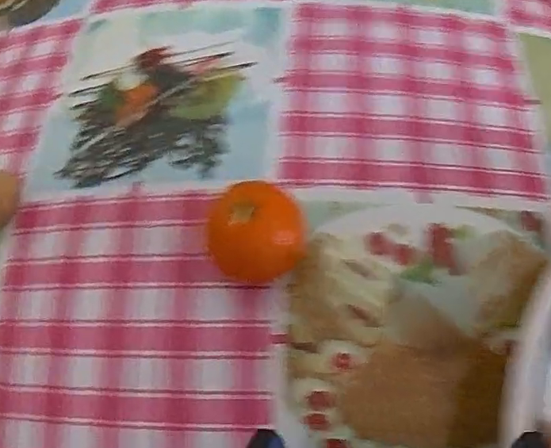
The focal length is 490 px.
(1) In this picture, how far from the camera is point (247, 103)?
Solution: 9 inches
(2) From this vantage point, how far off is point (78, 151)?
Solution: 9 inches
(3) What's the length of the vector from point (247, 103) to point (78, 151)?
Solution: 3 inches
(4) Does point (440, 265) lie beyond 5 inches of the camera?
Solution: yes
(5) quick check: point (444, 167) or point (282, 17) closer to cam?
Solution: point (444, 167)
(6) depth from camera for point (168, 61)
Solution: 10 inches
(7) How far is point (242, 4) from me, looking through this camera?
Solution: 10 inches
